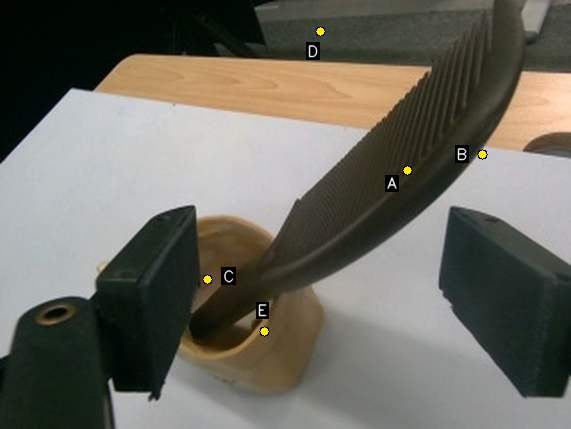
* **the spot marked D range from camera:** 153.9 cm
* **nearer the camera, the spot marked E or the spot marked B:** The spot marked E
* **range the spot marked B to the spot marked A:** 20.5 cm
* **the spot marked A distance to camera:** 8.0 cm
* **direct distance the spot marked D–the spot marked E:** 159.1 cm
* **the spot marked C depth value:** 22.5 cm
